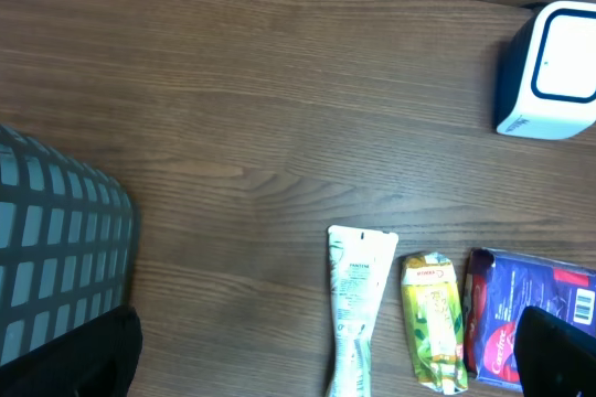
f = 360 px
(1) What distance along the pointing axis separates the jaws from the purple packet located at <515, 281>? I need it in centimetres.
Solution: roughly 21.0 cm
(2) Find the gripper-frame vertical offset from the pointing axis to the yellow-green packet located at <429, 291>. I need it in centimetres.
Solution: 17.2 cm down
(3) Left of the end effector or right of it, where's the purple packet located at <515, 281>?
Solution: right
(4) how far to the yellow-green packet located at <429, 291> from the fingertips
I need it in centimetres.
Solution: roughly 29.7 cm
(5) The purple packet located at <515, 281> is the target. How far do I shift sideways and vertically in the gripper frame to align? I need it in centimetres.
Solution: 19.0 cm right, 15.4 cm down
